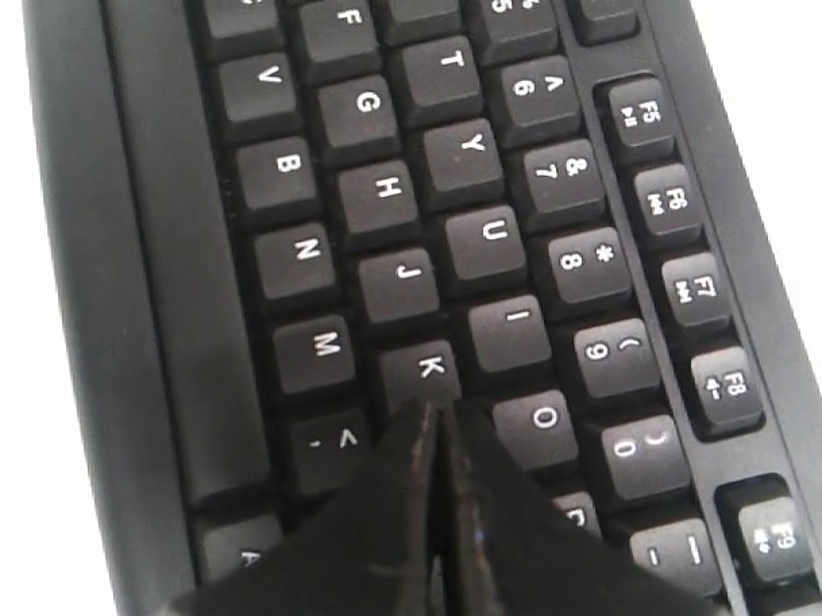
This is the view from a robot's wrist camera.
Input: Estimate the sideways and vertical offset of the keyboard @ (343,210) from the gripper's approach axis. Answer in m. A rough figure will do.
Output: Left by 0.02 m, up by 0.04 m.
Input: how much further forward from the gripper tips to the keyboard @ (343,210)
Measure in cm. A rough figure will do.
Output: 3 cm.
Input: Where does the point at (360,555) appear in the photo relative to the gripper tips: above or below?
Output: Below.
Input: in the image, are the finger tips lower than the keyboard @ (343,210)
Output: Yes.
